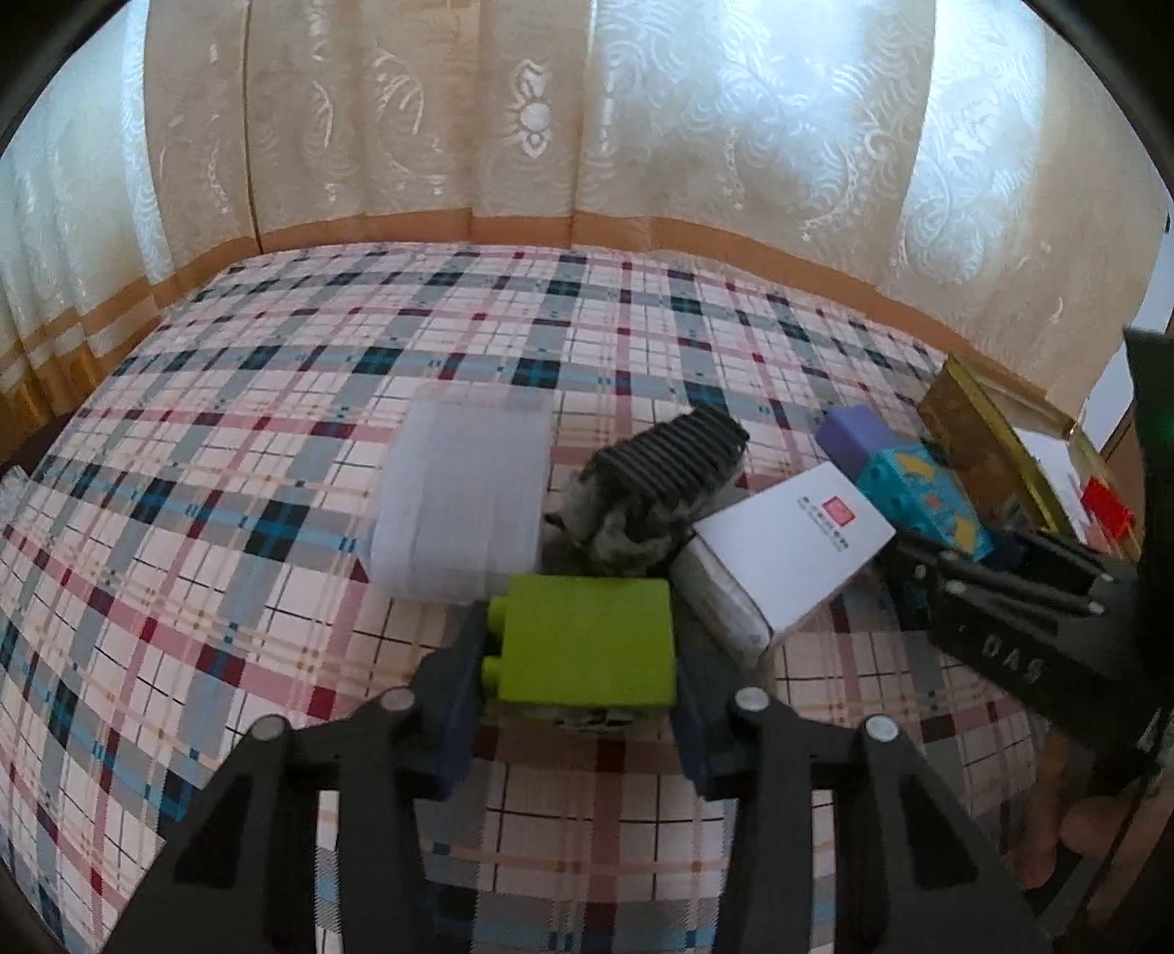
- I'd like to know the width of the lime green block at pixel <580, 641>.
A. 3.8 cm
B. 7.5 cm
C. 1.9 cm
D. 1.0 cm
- A
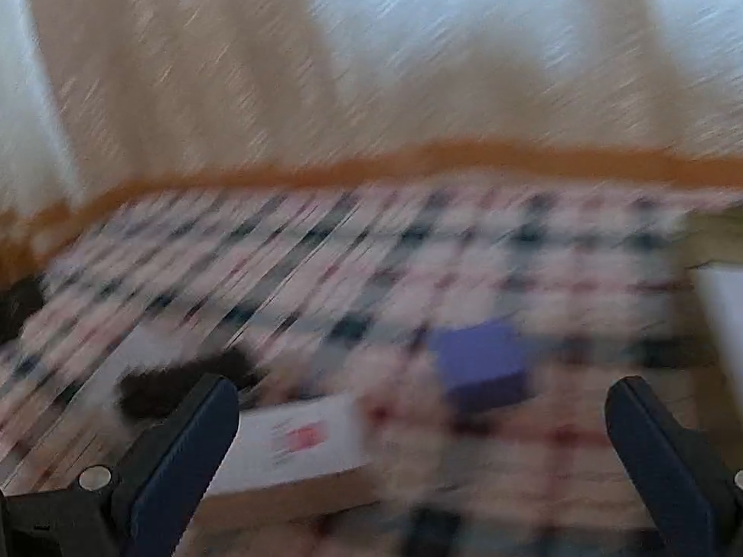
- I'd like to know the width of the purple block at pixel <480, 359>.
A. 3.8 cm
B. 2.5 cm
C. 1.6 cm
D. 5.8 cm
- A
